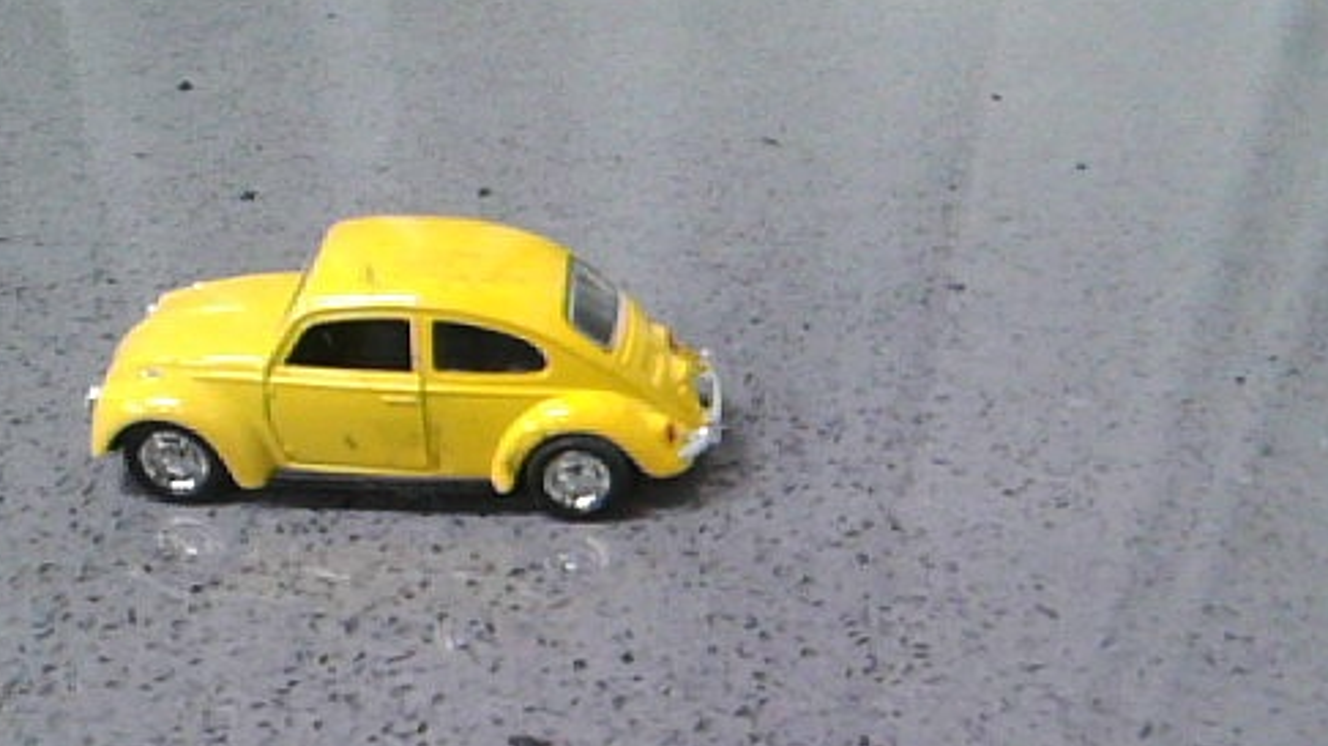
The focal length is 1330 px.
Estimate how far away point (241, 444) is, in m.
0.225
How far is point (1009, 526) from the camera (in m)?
0.240
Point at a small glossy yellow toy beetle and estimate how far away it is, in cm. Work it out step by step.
Pixel: (441, 348)
Edges: (118, 349), (716, 377)
Span in the image = √((716 - 118)² + (377 - 349)²) = 599 px
Actual span ≈ 10.5 cm
Distance from the camera = focal length × actual span / span in the image = 1330 × 10.5 / 599 = 23.3 cm
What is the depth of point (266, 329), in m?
0.224
